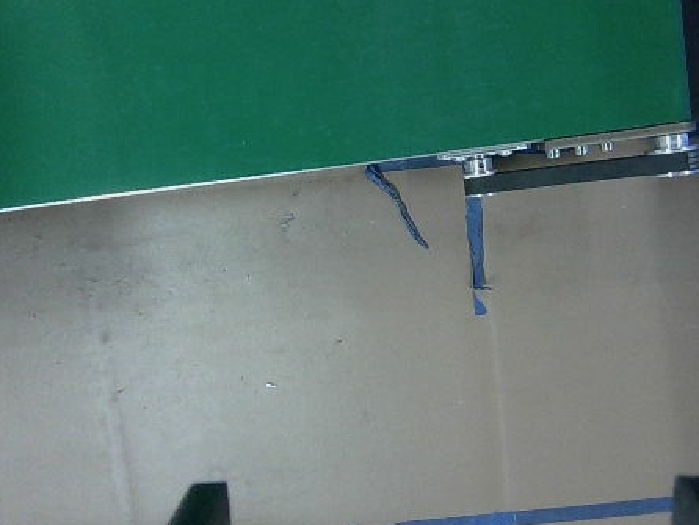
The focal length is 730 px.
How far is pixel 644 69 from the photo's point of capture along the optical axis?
1.200 ft

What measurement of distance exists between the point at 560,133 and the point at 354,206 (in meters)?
0.140

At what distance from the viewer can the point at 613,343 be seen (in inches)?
17.96

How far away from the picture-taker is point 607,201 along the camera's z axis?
44.4cm

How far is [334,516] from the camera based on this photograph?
1.603 ft

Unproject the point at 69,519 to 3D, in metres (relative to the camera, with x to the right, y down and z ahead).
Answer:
(-0.186, 0.171, 0.505)

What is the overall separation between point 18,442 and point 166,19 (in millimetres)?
298

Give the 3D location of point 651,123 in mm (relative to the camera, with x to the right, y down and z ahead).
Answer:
(156, -72, 367)

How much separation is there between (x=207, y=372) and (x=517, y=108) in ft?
0.847

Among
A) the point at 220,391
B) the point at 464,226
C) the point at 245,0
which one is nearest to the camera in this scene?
the point at 245,0

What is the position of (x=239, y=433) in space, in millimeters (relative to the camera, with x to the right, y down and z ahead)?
(-72, 111, 486)

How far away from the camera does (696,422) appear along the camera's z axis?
1.505 feet

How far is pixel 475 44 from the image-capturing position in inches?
14.66

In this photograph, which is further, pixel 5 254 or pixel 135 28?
pixel 5 254

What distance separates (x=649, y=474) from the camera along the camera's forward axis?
46.6 cm

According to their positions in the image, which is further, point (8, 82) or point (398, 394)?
point (398, 394)

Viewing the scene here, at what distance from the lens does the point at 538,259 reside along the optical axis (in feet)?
1.485

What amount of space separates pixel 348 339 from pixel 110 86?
0.676 feet

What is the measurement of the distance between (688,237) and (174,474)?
1.195 feet

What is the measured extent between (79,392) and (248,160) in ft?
0.693

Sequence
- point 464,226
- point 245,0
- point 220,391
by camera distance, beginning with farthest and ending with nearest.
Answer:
point 220,391
point 464,226
point 245,0

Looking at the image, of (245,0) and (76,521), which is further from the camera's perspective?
(76,521)

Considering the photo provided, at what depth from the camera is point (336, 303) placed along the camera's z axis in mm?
468
